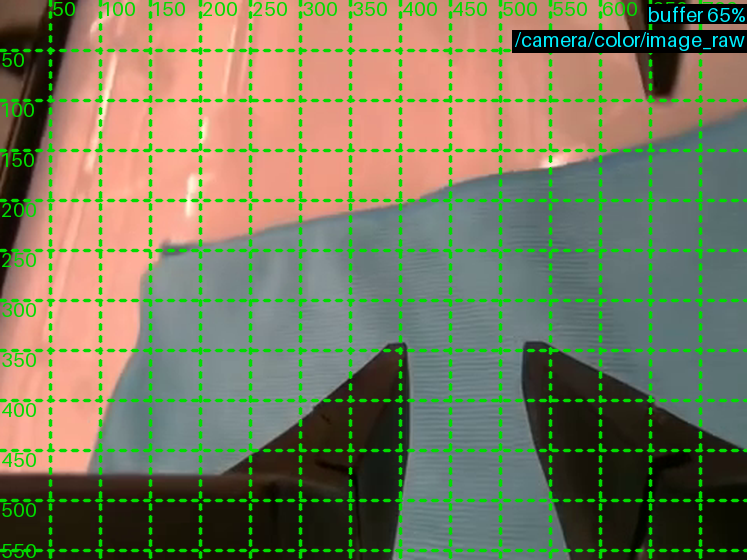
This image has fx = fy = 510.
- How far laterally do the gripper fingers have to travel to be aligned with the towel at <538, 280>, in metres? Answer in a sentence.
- The lateral move that lines the hand up with the towel at <538, 280> is 0.035 metres to the right.
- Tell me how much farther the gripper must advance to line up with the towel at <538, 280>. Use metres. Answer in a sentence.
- Along the gripper's pointing direction, the towel at <538, 280> lies ahead of the fingertips by 0.081 metres.
